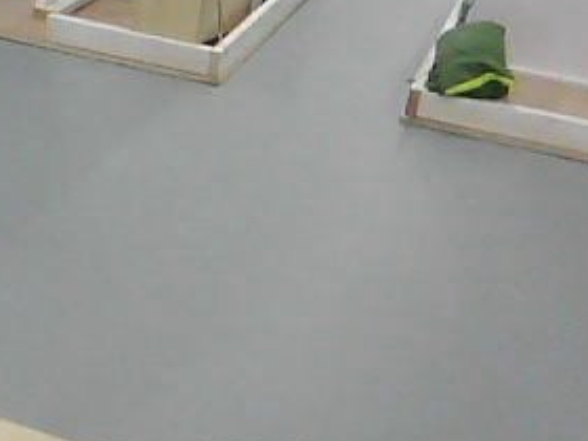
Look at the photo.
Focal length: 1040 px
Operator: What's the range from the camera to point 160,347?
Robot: 1758 millimetres
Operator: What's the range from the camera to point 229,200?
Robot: 2279 millimetres
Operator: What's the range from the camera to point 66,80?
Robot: 2758 millimetres
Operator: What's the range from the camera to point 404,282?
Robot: 2076 millimetres
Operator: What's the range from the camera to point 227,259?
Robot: 2052 millimetres
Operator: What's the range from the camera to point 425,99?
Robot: 2806 millimetres
